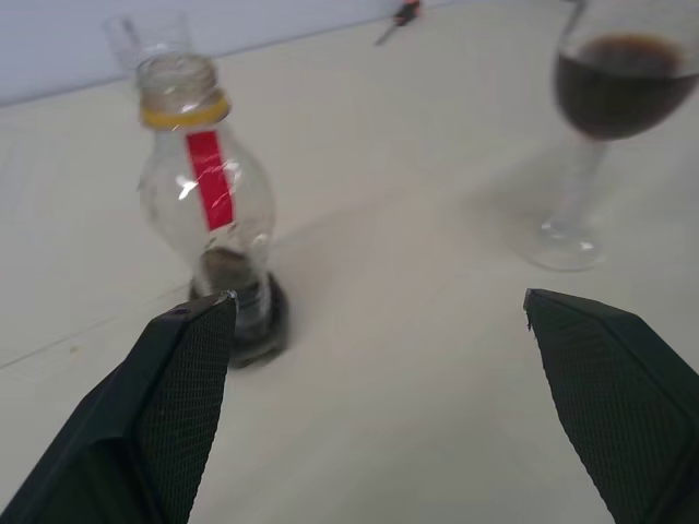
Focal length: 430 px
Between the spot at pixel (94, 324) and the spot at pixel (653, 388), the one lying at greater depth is the spot at pixel (94, 324).
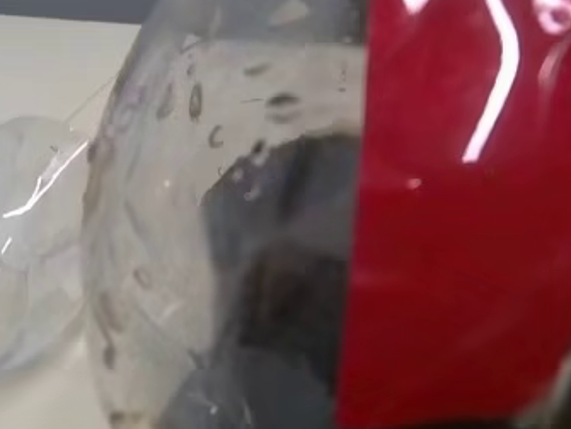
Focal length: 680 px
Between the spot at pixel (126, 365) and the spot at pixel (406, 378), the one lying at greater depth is the spot at pixel (126, 365).
